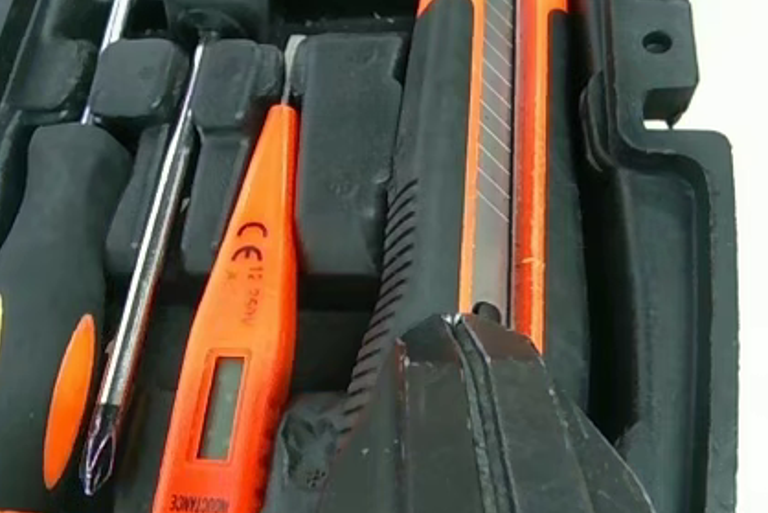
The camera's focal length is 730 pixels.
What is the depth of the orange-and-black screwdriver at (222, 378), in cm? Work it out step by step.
Real size: about 1.8 cm
Endpoints: (182, 371), (286, 391)
Size in the image = sqrt((286 - 182)^2 + (391 - 371)^2) = 106 px
Distance = focal length * real size / size in the image = 730 * 1.8 / 106 = 12.4 cm
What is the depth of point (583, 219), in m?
0.127
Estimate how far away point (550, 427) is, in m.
0.068
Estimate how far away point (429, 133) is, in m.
0.124
